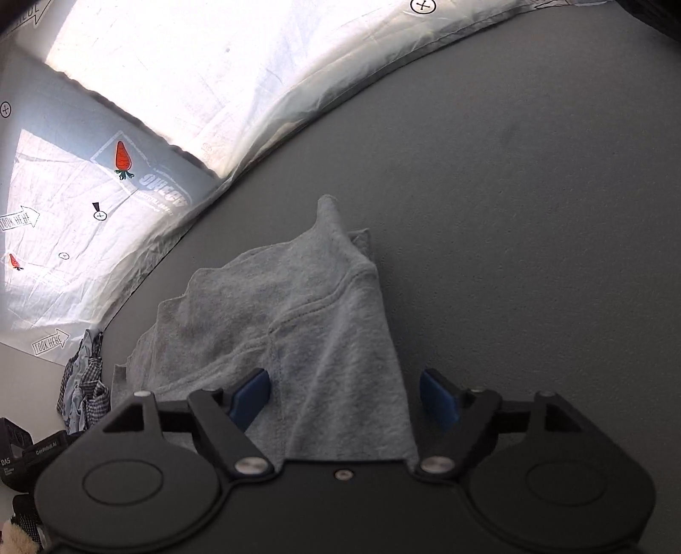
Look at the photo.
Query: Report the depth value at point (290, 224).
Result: about 28.9 cm
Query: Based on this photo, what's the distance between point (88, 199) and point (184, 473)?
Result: about 55.5 cm
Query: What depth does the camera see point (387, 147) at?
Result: about 25.0 cm
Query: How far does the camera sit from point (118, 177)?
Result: about 37.0 cm
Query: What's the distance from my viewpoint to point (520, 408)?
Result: about 8.3 cm
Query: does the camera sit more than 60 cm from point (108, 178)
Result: no
